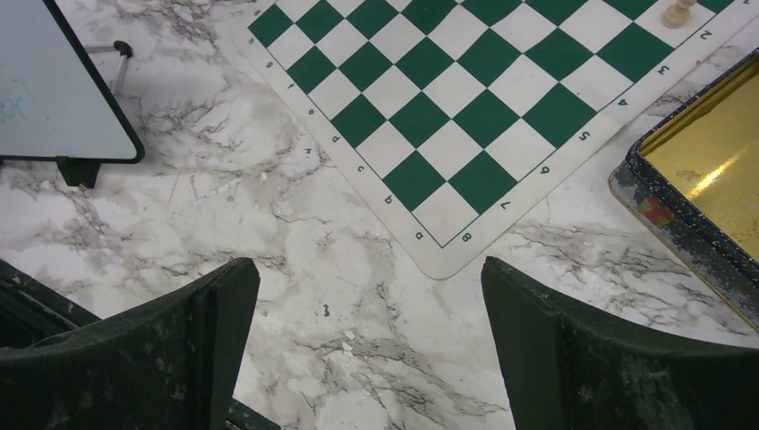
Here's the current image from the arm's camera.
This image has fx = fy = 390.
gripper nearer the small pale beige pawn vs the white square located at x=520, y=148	The white square.
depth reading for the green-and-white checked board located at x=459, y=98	31 cm.
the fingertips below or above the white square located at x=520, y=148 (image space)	Below.
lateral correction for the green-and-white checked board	Right by 7 cm.
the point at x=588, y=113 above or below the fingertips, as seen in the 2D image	Above.
